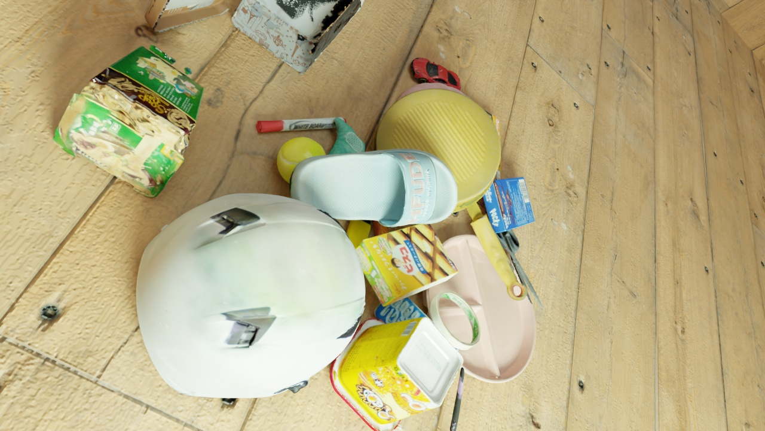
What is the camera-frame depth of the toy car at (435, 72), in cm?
99.0
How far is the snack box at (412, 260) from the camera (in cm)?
74.7
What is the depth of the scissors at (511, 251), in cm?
89.8
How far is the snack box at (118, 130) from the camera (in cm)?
59.8
